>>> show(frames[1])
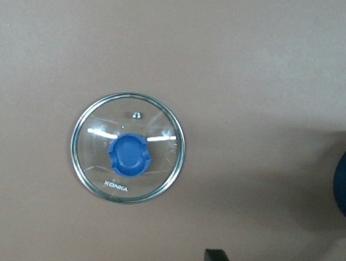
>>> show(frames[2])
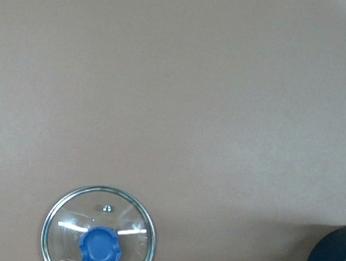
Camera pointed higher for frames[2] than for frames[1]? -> yes
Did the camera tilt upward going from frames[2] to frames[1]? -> no
